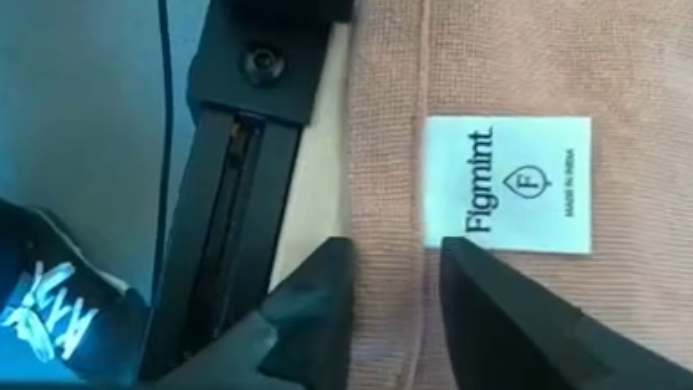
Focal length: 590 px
1. Tell me the distance between the spot at pixel [549, 170] and the white Figmint label at [509, 181]. (Unit: mm) No need to be exact. Spell it out.
Nine millimetres
2. Give me the depth of the spot at pixel [600, 334]. (Unit: mm) No need to be exact. Spell it out.
Sixty-nine millimetres
3. What distance separates the spot at pixel [549, 170] from the camera in mm? No need to be exact. Spell it out.
One hundred twenty millimetres
4. Estimate the camera's range to the spot at pixel [304, 105]. (Unit: mm) No need to be exact. Spell it out.
One hundred millimetres
5. What's the camera depth reading for the white Figmint label at [509, 181] in mm? No need to be exact. Spell it out.
One hundred nineteen millimetres
6. The spot at pixel [244, 85] to the spot at pixel [600, 334], how far in mm? No need to be exact. Spell it out.
Sixty-five millimetres
7. Let me know the depth of the spot at pixel [217, 253]. (Unit: mm) No need to be exact. Spell it out.
Ninety-six millimetres
